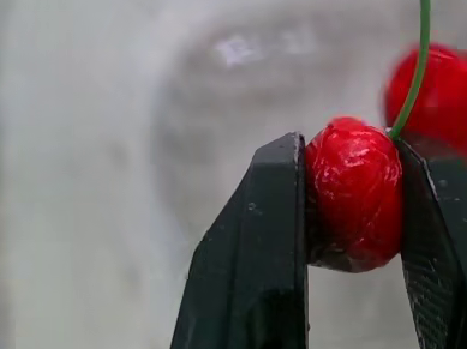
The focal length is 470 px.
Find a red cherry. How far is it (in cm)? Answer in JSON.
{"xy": [353, 160], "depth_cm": 8.0}
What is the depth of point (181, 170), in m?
0.15
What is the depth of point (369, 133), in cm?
8.4
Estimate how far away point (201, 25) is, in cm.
15.3
